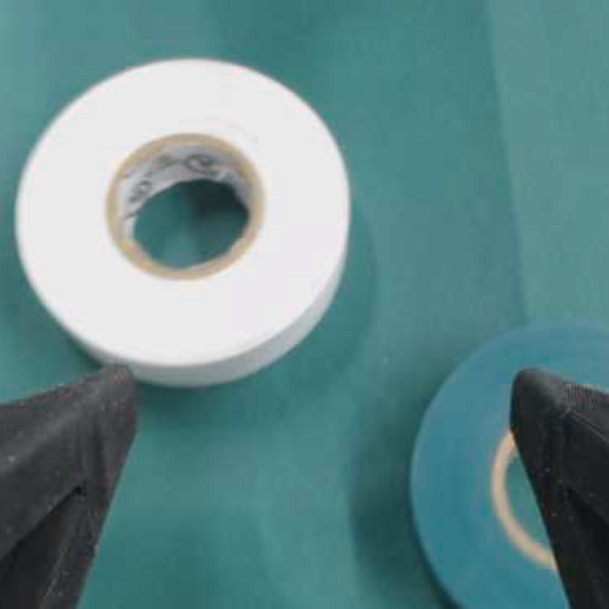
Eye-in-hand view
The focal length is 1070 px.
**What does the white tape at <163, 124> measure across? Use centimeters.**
Probably around 7.5cm.

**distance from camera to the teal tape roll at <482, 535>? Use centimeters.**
Depth: 22.1cm.

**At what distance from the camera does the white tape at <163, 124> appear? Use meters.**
Looks like 0.250m.

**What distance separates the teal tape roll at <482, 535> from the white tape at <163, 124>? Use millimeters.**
Somewhere around 118mm.

